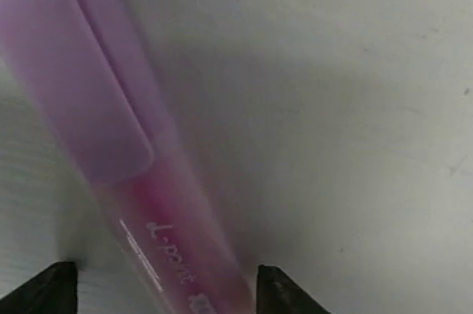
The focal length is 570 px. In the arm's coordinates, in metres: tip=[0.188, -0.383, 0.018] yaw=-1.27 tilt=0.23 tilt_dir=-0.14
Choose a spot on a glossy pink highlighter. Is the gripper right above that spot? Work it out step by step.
Glossy pink highlighter: at (101, 137)
Going straight down, the gripper lands at: (163, 277)
Offset right in the picture ≈ -0.011 m
Offset up in the picture ≈ 0.052 m
Picture right, in the arm's axes = (cos(yaw), sin(yaw)) = (cos(-1.27), sin(-1.27)) = (0.296, -0.955)
Picture up, in the arm's axes = (-sin(yaw), cos(yaw)) = (0.955, 0.296)
Move = offset right × picture right + offset up × picture up = -0.011 × (0.296, -0.955) + 0.052 × (0.955, 0.296) = (0.046, 0.026) m
Target = tip + move = (0.188, -0.383) + (0.046, 0.026) = (0.234, -0.357) m
Distance to move = √(0.046² + 0.026²) = 0.053 m
Lined up (within 0.02 m)? 0.053 ≥ 0.02, so no
